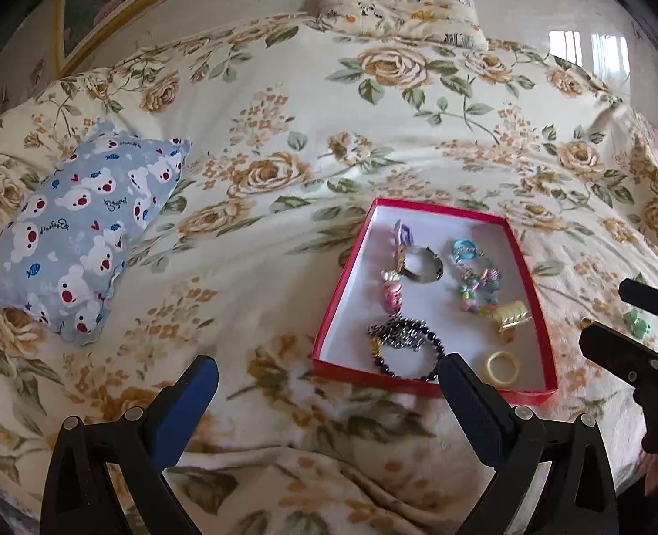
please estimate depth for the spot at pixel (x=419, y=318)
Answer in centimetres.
Approximately 27.8 centimetres.

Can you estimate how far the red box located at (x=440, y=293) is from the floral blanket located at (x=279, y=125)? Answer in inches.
Approximately 20.8 inches.

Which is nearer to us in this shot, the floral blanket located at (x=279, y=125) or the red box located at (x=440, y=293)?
Closer: the red box

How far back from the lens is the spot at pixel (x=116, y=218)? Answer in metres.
It's roughly 0.417 metres from the lens.

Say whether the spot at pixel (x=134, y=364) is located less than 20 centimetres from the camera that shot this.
no

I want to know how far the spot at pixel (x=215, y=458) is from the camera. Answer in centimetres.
It's roughly 19.1 centimetres from the lens.

